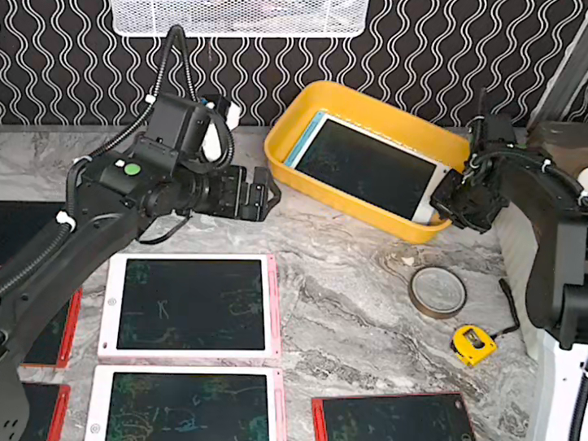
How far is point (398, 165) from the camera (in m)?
1.175
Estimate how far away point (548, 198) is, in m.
0.684
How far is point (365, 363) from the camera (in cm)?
92.5
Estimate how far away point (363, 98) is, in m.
1.189
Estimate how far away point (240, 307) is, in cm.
97.4
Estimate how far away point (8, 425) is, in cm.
48.7
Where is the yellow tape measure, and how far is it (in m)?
(472, 344), 0.918 m
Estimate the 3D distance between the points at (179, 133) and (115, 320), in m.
0.437
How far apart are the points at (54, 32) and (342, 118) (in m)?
0.580
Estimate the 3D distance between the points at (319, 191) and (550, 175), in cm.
38.5
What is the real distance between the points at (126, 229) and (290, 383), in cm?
46.1
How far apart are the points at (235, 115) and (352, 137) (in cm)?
50.5
